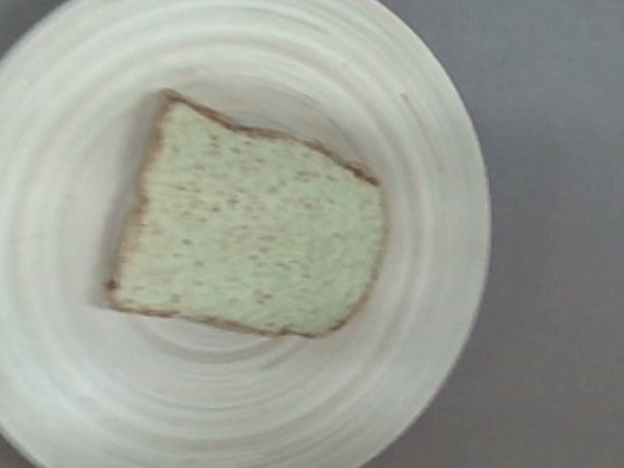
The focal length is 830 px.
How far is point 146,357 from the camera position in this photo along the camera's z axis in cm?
46.5

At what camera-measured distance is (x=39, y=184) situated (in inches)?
16.33

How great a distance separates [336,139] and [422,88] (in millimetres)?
53

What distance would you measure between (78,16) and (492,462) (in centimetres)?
39.7

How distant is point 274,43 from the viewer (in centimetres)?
44.0

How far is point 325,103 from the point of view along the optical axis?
0.46 m

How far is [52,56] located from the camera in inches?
15.56

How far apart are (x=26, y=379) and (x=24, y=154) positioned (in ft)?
0.39

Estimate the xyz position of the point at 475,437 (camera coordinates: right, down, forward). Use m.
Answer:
(0.113, 0.141, 0.569)

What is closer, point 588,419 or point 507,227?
point 507,227

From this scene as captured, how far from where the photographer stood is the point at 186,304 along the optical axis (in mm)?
450

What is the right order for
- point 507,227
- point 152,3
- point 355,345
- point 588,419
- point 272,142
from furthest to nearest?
1. point 588,419
2. point 507,227
3. point 355,345
4. point 272,142
5. point 152,3

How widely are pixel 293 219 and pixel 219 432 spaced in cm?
13.5

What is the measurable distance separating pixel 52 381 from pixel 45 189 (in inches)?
4.13

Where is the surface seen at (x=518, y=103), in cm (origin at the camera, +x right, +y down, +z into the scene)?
(12.4, -7.7, 52.8)

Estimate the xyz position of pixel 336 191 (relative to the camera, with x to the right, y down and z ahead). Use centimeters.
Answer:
(1.3, -2.2, 46.2)

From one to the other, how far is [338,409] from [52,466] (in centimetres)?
17.1

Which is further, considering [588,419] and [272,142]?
[588,419]

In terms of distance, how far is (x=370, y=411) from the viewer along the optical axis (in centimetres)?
49.6

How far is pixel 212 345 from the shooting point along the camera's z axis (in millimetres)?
479

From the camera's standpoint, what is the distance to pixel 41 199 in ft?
1.37

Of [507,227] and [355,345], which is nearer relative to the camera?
[355,345]

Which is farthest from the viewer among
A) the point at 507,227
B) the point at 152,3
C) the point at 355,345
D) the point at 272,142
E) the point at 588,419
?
the point at 588,419
